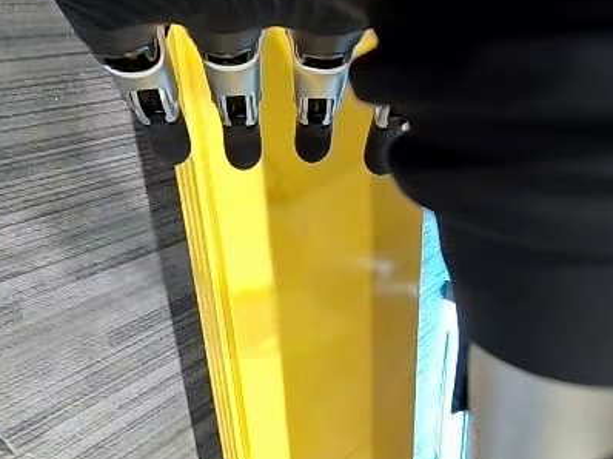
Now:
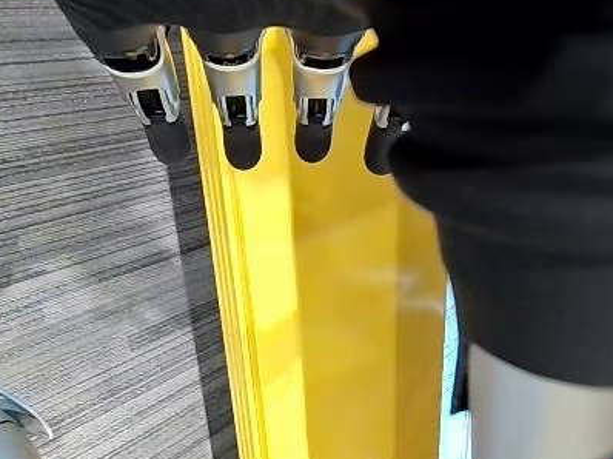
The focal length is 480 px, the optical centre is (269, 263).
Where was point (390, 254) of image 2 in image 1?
[364, 245]
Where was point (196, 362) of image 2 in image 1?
[177, 355]
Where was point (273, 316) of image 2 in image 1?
[251, 310]
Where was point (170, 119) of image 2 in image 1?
on the gripper
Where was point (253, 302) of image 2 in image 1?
[230, 298]
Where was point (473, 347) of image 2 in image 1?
on the gripper
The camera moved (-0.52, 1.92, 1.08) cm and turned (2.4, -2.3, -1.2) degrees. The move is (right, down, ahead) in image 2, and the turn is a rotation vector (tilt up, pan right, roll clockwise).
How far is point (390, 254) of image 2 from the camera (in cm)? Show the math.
In image 1: (364, 245)
Lens distortion: small
Corrected for the turn = (364, 245) rotated by (-2.4, 2.3, 1.2) degrees = (384, 267)
Disparity in y = 267 - 254 = 13 px
Pixels from centre = 267 - 263 = 4 px
Depth = (focal length · move down - pixels from centre · move ahead) / disparity = (480 · 1.92 - 4 · 1.08) / 13 = (921.6 - 4.32) / 13 = 917.28 / 13 = 70.6 cm
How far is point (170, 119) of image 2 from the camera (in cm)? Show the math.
In image 1: it moves with the camera, so can't triangulate
Estimated depth ≈ 16.1 cm
